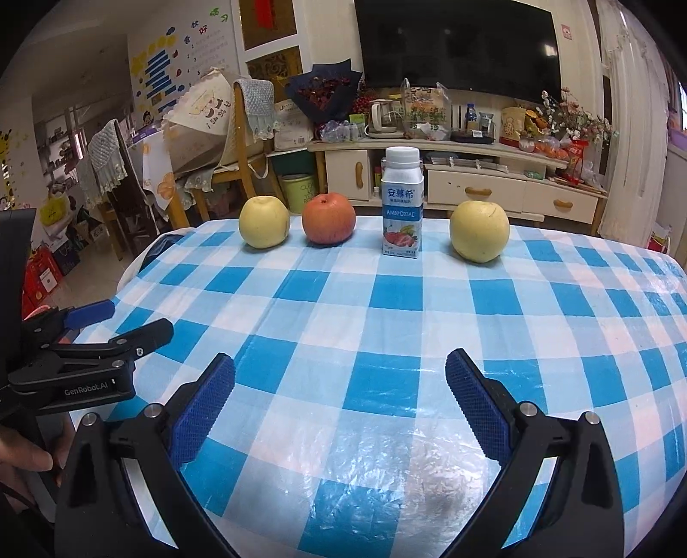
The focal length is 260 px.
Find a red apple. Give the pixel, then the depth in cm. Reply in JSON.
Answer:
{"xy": [329, 219], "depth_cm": 34.7}

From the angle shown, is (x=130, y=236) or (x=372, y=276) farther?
(x=130, y=236)

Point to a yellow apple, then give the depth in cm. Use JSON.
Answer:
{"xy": [263, 221], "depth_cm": 35.6}

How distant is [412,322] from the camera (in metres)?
0.24

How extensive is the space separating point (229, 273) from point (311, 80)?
4.700 feet

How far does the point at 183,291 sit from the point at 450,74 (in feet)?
5.25

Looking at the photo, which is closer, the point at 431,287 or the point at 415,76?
the point at 431,287

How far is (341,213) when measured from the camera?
34.8cm

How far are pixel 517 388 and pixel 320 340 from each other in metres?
0.18

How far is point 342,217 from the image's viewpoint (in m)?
0.35

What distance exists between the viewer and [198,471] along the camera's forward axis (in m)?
0.14

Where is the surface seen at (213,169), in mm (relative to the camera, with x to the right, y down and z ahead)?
(-718, -632, 1277)

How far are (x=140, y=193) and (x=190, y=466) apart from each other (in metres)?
1.48

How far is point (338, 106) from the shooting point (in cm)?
121.5

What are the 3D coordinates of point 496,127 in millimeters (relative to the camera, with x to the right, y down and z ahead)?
(922, -903, 1151)

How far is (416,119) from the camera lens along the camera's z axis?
3.685 feet

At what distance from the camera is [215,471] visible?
13.9cm

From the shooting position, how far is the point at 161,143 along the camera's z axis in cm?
101.0

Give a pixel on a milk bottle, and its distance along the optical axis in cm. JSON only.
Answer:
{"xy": [402, 208], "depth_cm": 29.3}

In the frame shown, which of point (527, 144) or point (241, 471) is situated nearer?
point (241, 471)
